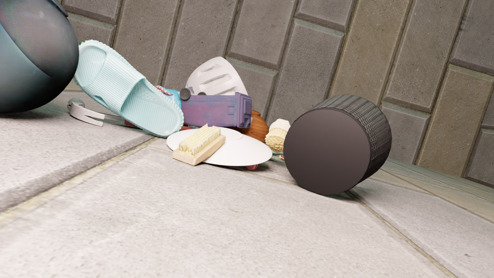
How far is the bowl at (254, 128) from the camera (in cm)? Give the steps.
Edges: (229, 127), (265, 142)
True size across the line of sight ≈ 10.4 cm
Size in pixels = sqrt((265 - 229)^2 + (142 - 127)^2) = 39 px
Focal length ≈ 350 px
Distance from the camera = focal length * true size / size in pixels = 350 * 10.4 / 39 = 93.3 cm
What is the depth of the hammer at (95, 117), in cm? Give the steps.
Edges: (69, 100), (186, 129)
True size across the line of sight ≈ 29.9 cm
Size in pixels = sqrt((186 - 69)^2 + (129 - 100)^2) = 121 px
Distance from the camera = focal length * true size / size in pixels = 350 * 29.9 / 121 = 86.5 cm
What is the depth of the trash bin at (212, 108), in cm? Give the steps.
Edges: (181, 108), (251, 108)
True size across the line of sight ≈ 17.2 cm
Size in pixels = 251 - 181 = 70 px
Distance from the camera = focal length * true size / size in pixels = 350 * 17.2 / 70 = 86.0 cm
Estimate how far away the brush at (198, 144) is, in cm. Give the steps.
Edges: (174, 158), (219, 127)
True size across the line of sight ≈ 10.4 cm
Size in pixels = sqrt((219 - 174)^2 + (158 - 127)^2) = 55 px
Distance from the camera = focal length * true size / size in pixels = 350 * 10.4 / 55 = 66.2 cm
